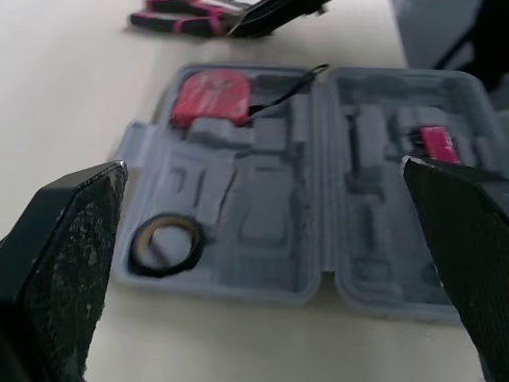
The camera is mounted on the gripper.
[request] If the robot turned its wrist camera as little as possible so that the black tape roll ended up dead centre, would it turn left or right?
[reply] left
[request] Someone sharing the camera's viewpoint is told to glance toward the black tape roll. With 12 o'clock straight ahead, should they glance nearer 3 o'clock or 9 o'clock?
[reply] 9 o'clock
